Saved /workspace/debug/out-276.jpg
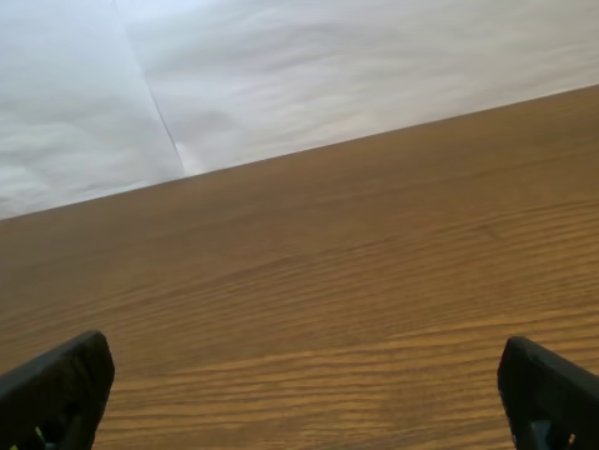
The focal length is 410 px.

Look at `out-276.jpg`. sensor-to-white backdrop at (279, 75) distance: 0.58m
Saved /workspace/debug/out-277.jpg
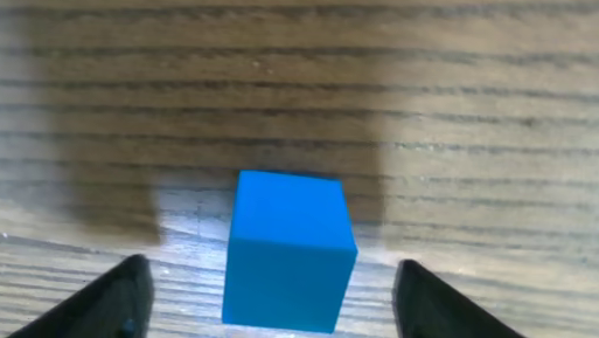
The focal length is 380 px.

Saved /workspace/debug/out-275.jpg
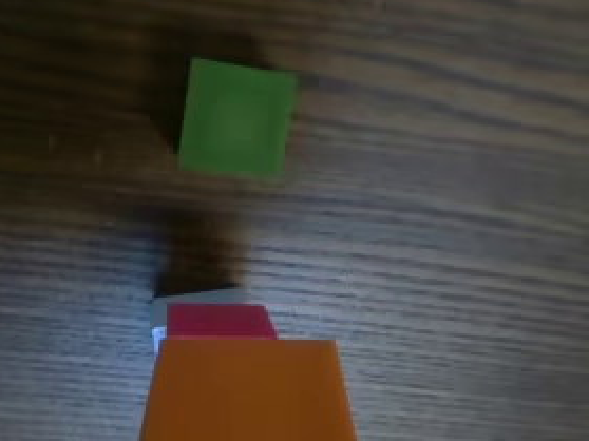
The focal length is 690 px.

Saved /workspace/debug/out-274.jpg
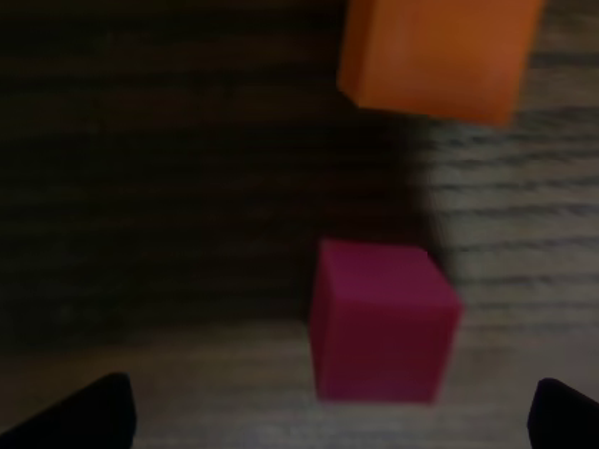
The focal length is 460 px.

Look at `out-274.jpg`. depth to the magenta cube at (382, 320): 0.09m
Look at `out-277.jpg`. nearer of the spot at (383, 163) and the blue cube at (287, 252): The blue cube at (287, 252)
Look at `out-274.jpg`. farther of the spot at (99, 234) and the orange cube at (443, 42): The spot at (99, 234)
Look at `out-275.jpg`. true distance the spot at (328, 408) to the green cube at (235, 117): 0.10m
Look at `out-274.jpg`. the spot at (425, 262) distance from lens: 0.10m
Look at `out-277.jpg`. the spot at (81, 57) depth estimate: 0.08m
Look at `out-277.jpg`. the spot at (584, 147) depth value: 0.10m
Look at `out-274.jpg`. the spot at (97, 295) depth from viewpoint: 0.11m
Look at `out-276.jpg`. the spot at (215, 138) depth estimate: 0.63m
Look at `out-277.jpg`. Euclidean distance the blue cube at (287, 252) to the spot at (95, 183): 0.06m
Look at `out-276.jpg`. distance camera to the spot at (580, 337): 0.27m
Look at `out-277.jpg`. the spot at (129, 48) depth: 0.08m
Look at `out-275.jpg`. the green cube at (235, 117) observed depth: 0.17m
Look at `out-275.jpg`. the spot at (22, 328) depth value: 0.19m
